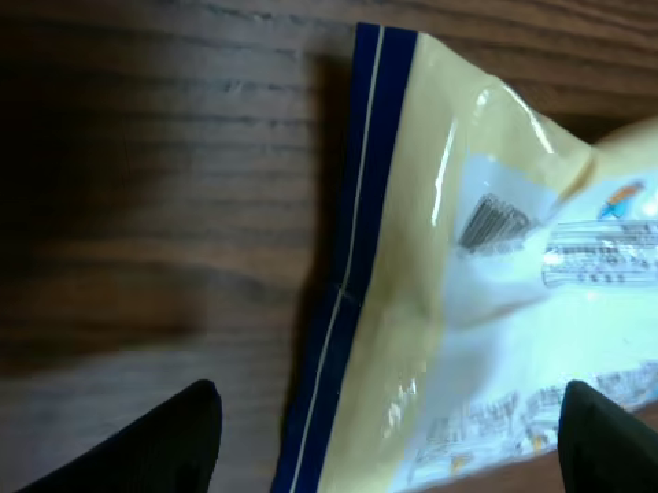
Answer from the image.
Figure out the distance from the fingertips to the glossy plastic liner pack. From the fingertips, the distance to the glossy plastic liner pack comes to 2.8 inches.
